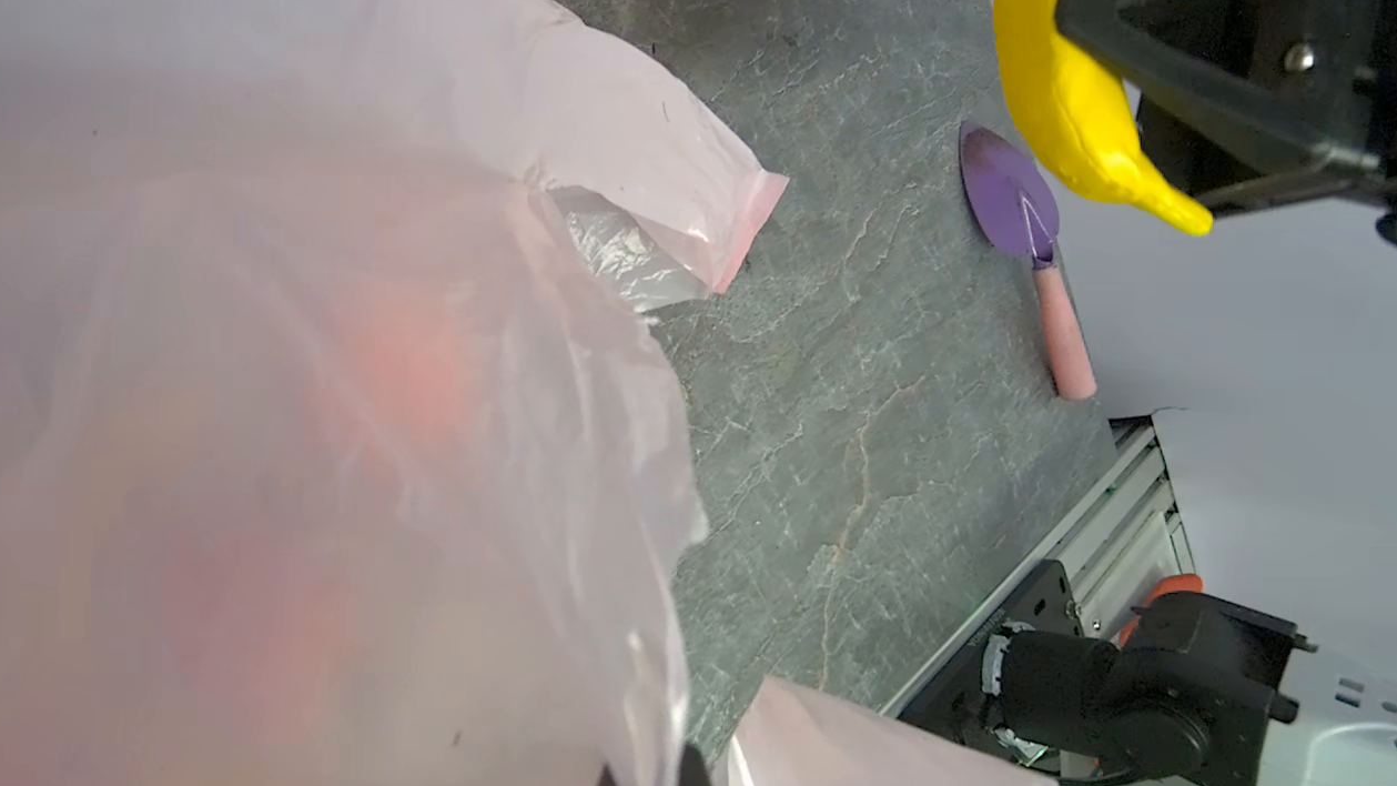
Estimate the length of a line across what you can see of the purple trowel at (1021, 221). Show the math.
True size ≈ 19.8 cm
Edge pixels: (976, 124), (1093, 374)
Size in pixels = √((1093 − 976)² + (374 − 124)²) = 276 px
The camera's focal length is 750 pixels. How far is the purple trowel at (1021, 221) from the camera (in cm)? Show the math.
Distance = focal length × true size / size in pixels = 750 × 19.8 / 276 = 53.8 cm
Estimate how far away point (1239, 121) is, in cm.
19.6
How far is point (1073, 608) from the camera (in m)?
0.533
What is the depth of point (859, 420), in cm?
43.9
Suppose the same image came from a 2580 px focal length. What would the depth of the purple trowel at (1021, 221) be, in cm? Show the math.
Distance = focal length × true size / size in pixels = 2580 × 19.8 / 276 = 185.1 cm
